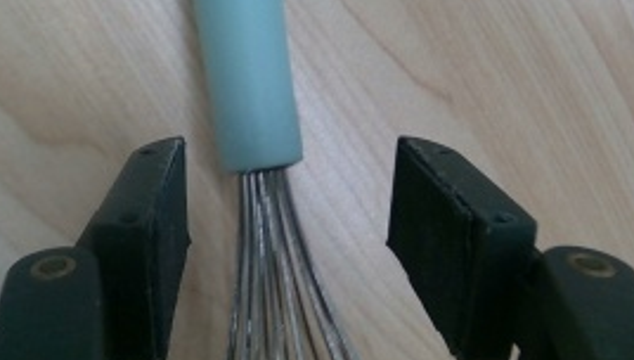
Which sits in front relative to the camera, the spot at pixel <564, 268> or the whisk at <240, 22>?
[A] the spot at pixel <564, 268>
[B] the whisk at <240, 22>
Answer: A
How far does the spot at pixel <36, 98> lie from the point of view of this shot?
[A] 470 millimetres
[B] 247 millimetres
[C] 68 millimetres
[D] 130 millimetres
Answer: D
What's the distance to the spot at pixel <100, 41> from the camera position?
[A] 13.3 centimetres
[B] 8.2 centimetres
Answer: A
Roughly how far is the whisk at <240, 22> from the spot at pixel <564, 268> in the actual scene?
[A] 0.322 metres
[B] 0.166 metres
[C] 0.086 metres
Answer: C
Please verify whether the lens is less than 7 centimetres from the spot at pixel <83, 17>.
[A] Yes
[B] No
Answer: B
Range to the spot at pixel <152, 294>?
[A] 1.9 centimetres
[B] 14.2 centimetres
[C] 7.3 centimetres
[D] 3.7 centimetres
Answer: C
